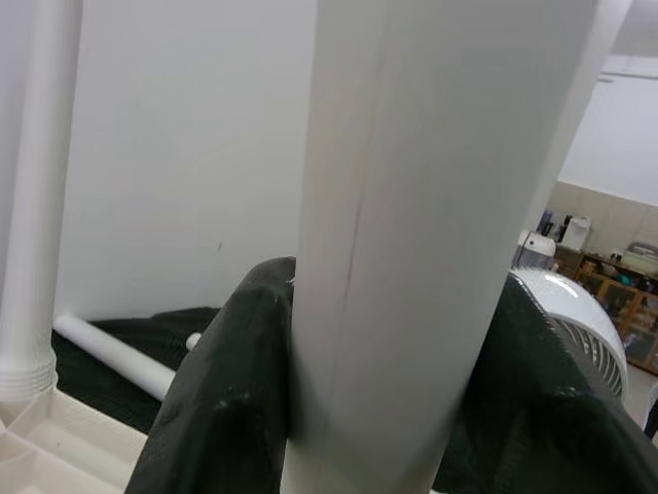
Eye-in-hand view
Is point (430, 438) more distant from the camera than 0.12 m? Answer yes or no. no
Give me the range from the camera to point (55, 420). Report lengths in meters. 0.365 m
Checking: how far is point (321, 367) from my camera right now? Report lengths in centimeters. 6.2 cm
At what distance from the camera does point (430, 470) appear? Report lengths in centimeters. 7.2 cm
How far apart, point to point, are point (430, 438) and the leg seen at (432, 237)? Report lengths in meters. 0.035 m
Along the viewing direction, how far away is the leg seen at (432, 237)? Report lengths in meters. 0.054 m
